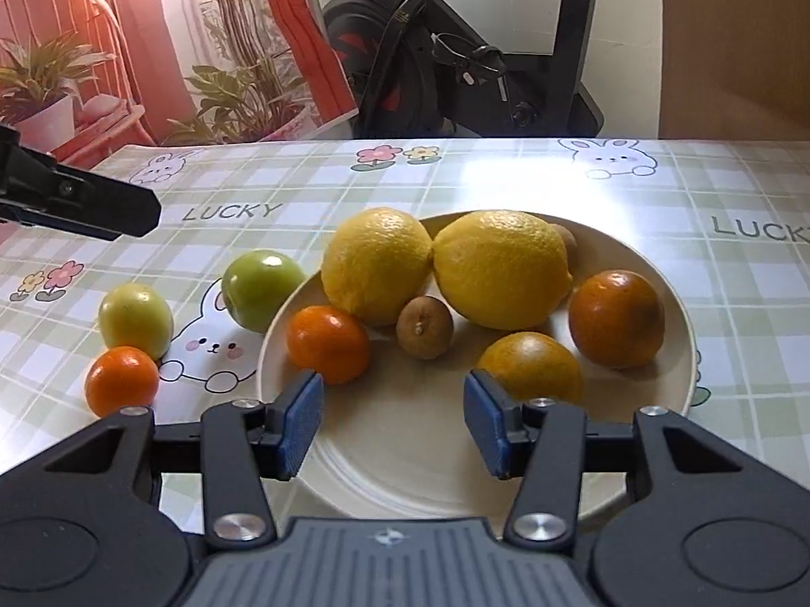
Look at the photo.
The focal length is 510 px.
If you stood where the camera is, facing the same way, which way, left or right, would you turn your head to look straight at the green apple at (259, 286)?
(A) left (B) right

A

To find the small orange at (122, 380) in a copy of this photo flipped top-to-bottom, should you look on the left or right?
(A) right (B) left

B

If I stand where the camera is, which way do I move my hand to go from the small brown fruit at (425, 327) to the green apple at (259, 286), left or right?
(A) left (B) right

A

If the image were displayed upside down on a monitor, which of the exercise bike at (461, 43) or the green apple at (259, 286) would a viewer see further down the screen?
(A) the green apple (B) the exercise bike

B

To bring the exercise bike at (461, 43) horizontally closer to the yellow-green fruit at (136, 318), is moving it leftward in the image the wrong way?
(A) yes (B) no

B

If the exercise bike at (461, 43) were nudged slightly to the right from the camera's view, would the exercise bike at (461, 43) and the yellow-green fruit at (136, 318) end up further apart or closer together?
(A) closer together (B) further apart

B

